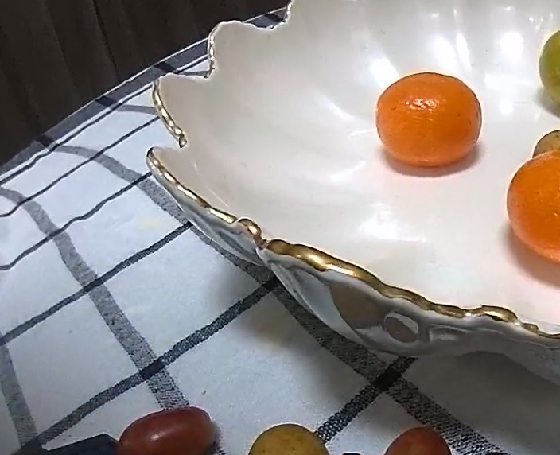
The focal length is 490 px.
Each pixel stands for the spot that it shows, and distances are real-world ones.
Q: Measure the straight-line distance from the spot at (169, 282) to the spot at (242, 26). Tell me briefly.
A: 12.7 cm or so.
Q: Distance of the spot at (169, 282) from the lens? Tell me briefly.
A: I'd estimate 19.7 cm.
Q: How far do you reckon the spot at (307, 203) is from the spot at (247, 178)? Tell me briefly.
A: About 2.6 cm.
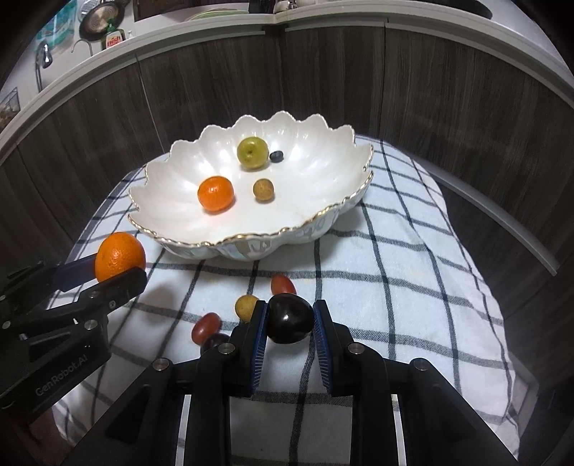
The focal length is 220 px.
Q: Measure the straight-line distance from the spot at (238, 305) to the spot at (427, 275). Tell me briefly.
A: 17.1 cm or so.
Q: Distance of the spot at (149, 320) from the lens? Tell me briefly.
A: I'd estimate 17.2 cm.
Q: How far do you reckon the spot at (275, 124) is from the spot at (149, 320)? Tell me briefly.
A: About 32.5 cm.
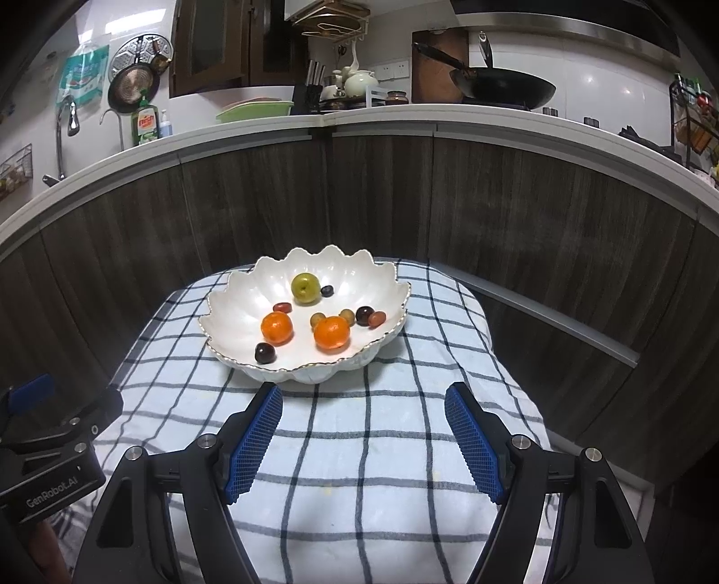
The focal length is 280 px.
Q: Measure the straight-line distance from the spot at (357, 75) to the spot at (407, 338). Tell me briefly.
A: 120.2 cm or so.
Q: Distance of the spot at (540, 109) from the lens? Tell me briefly.
A: I'd estimate 52.4 cm.
Q: How far do you reckon the spot at (540, 109) is from the spot at (523, 403)? Tell me briefly.
A: About 81.0 cm.
